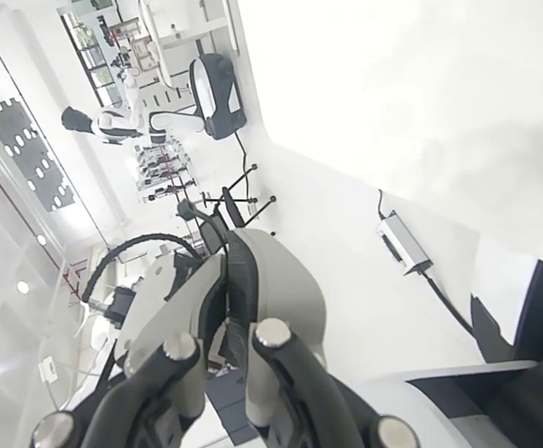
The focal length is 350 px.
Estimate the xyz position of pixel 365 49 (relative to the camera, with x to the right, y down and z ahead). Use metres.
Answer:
(0.091, -0.176, 0.380)

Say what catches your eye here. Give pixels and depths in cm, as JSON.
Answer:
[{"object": "white table", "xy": [432, 65], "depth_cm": 31.6}]

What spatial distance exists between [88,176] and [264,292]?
7443 millimetres

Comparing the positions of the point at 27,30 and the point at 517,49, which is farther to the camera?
the point at 27,30

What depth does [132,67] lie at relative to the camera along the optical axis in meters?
2.663

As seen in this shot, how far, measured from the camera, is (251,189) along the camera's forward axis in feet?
12.404

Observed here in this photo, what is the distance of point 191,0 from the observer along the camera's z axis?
3.309m

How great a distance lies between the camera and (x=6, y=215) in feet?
19.230

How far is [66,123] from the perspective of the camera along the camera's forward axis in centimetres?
272.0

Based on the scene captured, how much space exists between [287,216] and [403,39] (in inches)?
108.83

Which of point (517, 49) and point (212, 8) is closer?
point (517, 49)

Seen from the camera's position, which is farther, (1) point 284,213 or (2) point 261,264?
(1) point 284,213

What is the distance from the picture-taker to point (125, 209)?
262.18 inches

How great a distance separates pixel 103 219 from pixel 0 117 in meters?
2.605

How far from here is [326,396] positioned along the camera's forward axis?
0.072 m

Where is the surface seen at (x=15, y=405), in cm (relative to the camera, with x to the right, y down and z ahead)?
(-381.3, 270.9, 437.6)

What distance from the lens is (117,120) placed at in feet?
8.855

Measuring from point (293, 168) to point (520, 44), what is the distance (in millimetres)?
2342
